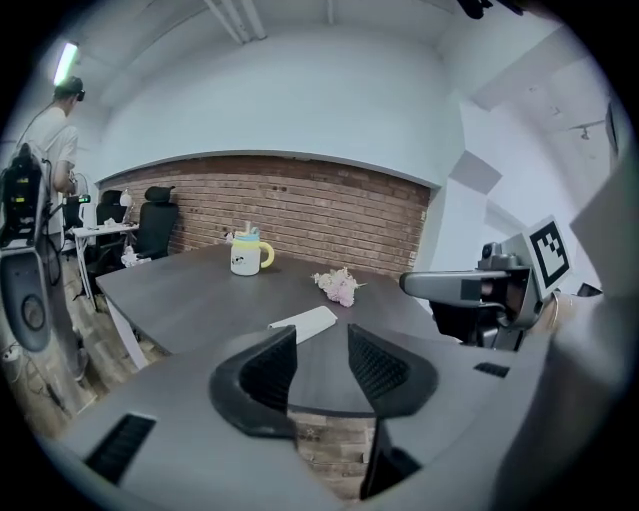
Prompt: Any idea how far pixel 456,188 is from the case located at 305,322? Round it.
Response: 46 inches

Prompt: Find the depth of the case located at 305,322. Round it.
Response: 13 inches

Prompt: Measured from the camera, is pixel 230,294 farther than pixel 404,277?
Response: yes

